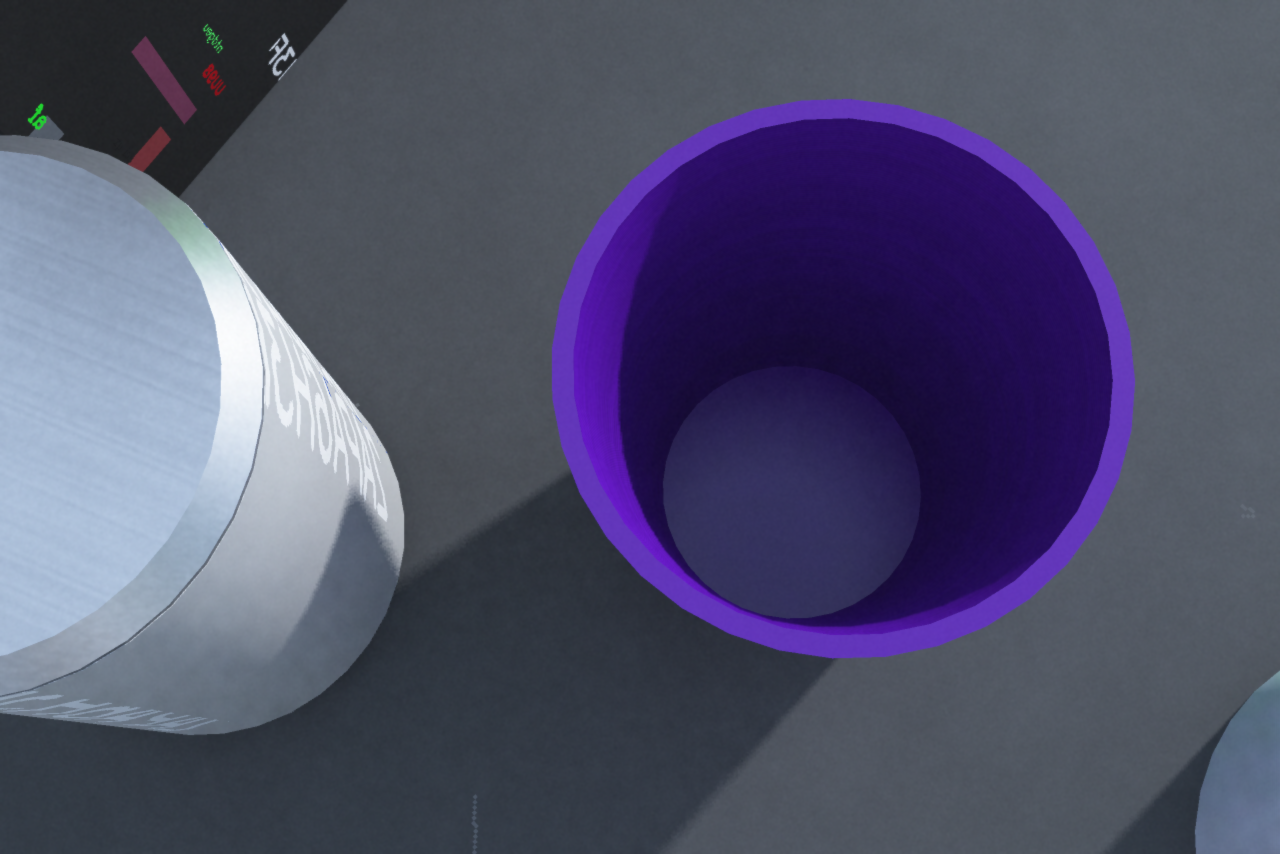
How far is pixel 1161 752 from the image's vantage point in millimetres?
275

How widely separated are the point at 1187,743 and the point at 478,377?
15.3 cm

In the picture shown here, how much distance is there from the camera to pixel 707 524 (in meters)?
0.283

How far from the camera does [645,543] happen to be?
0.204 metres

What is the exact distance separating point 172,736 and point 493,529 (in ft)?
0.237

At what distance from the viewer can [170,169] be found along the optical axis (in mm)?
296

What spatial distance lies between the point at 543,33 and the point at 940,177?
125 millimetres

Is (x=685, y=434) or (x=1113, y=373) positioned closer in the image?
(x=1113, y=373)

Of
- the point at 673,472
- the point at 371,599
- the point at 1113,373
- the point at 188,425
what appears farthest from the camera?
the point at 673,472

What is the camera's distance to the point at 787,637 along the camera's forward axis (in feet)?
0.633

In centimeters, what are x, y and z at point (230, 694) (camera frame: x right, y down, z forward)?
(-6.5, 4.3, 23.4)

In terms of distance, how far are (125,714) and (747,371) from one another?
132 millimetres

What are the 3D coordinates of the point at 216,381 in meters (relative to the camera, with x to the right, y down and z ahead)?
(-0.052, -0.006, 0.182)

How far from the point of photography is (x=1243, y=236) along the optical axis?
30.0 centimetres

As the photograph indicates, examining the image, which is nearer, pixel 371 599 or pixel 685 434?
pixel 371 599

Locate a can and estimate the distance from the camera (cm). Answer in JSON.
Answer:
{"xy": [169, 468], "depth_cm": 17.9}

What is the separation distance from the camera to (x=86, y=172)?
0.189 meters

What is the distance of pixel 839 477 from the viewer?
0.935 feet
